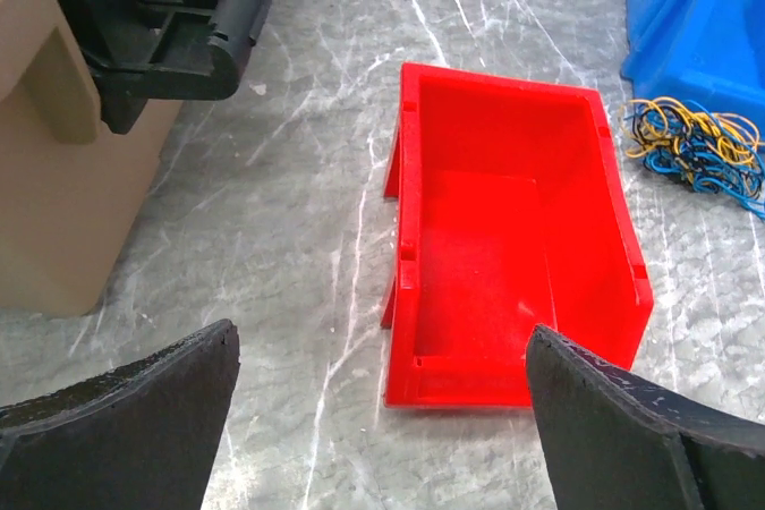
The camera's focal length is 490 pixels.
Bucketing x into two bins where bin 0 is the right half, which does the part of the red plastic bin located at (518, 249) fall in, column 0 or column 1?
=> column 0
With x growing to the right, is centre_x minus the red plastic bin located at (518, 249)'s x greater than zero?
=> no
